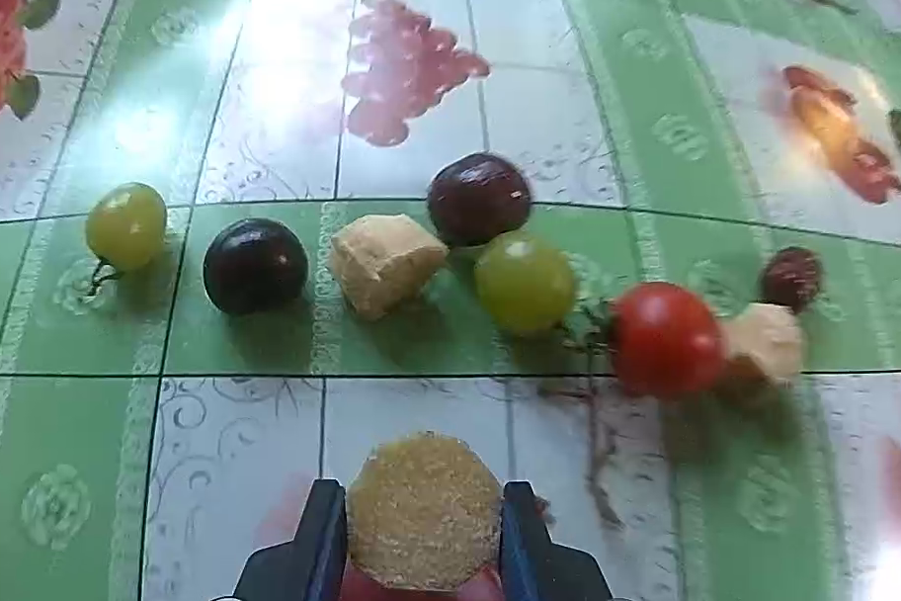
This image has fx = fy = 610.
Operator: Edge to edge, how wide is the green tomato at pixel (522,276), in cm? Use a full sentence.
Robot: Measured across, the green tomato at pixel (522,276) comes to 2.8 cm.
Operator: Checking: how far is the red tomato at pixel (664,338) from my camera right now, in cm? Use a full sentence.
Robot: The distance from the camera to the red tomato at pixel (664,338) is 14.7 cm.
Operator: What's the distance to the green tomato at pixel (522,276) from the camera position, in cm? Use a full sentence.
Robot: In this image, the depth of the green tomato at pixel (522,276) is roughly 15.5 cm.
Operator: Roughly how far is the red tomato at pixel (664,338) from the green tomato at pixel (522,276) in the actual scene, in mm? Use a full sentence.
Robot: The 3D distance between the red tomato at pixel (664,338) and the green tomato at pixel (522,276) comes to 40 mm.
